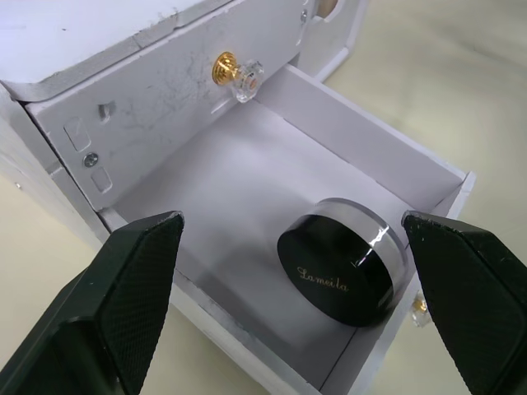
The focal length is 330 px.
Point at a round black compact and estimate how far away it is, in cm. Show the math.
Pixel: (341, 254)
Edge pixels: (302, 216), (389, 304)
Size in the image = √((389 - 302)² + (304 - 216)²) = 124 px
Real size ≈ 5.2 cm
Depth = focal length · real size / size in the image = 330 · 5.2 / 124 = 13.8 cm
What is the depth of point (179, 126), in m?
0.137
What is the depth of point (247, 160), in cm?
21.8
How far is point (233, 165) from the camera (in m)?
0.214
